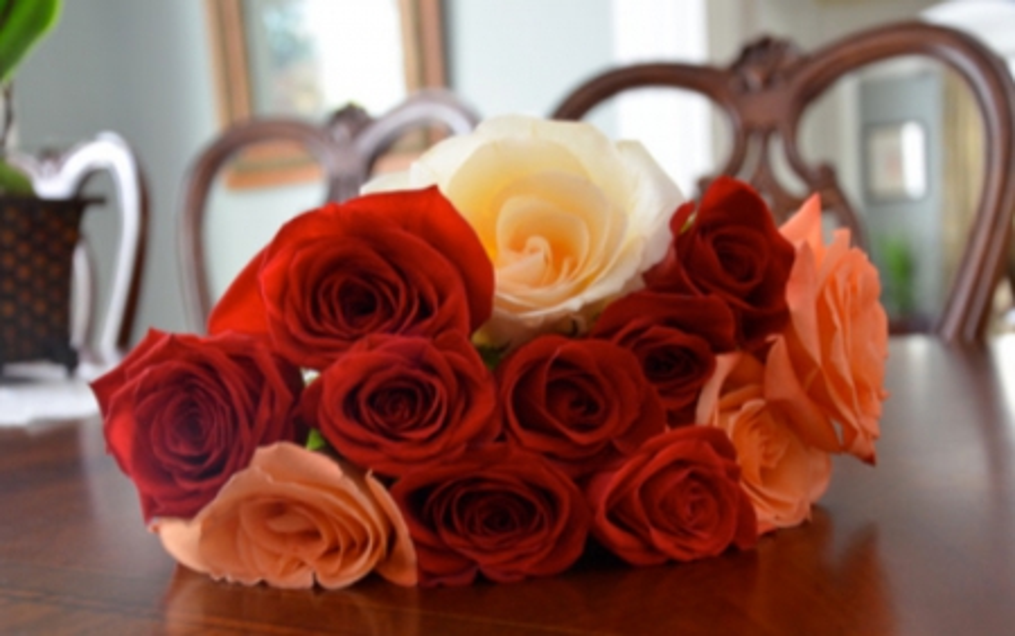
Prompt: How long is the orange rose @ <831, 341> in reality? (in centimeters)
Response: 9.4 centimetres.

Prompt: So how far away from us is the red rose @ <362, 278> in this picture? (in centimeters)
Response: 55.0 centimetres.

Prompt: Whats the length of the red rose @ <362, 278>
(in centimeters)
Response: 9.6 centimetres.

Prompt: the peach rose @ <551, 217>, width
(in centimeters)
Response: 9.1 centimetres.

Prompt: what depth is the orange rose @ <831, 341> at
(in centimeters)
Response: 58.4 centimetres.

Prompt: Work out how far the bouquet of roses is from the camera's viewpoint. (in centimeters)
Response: 54.7 centimetres.

